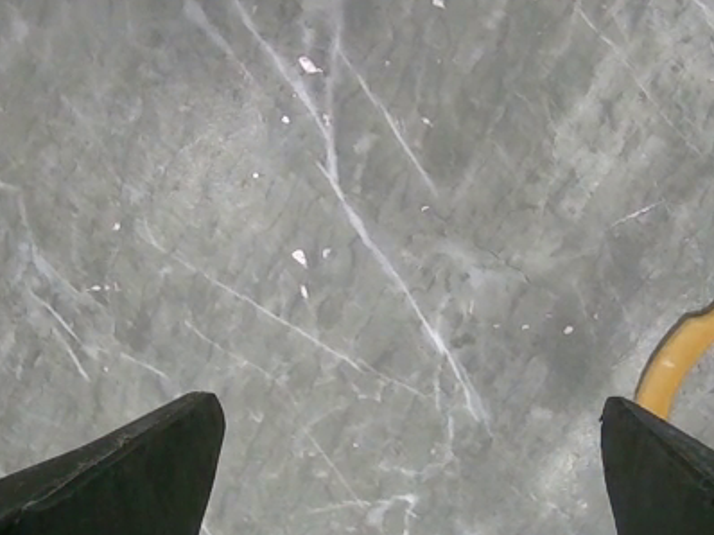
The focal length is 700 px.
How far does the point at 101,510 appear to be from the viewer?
105mm

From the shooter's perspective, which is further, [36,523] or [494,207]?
[494,207]

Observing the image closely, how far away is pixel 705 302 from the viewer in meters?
0.237

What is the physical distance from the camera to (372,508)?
282 mm

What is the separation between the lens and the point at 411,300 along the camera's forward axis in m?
0.261

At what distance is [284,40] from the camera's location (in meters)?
0.253

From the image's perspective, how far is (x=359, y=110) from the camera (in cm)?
25.1

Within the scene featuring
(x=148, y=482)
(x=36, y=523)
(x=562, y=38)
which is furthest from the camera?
(x=562, y=38)

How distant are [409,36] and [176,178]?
10.0 cm

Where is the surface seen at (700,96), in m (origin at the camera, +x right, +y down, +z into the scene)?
(0.113, -0.057, 0.225)

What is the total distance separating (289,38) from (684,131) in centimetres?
13.8

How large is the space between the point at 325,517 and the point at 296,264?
0.351ft

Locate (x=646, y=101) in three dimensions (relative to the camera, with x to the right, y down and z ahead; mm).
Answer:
(96, -55, 229)

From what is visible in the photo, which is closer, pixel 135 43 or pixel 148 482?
pixel 148 482

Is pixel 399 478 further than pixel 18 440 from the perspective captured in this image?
No

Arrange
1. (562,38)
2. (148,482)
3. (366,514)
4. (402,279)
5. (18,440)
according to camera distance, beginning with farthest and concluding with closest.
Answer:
(18,440) → (366,514) → (402,279) → (562,38) → (148,482)

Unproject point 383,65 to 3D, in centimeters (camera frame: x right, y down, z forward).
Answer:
(1.0, -6.9, 24.7)

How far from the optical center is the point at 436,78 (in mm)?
243

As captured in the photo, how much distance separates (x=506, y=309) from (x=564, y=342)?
24mm

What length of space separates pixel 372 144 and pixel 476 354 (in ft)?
0.280

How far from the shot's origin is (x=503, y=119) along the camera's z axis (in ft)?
0.790

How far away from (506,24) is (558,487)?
0.561 feet

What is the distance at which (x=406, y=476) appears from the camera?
276mm
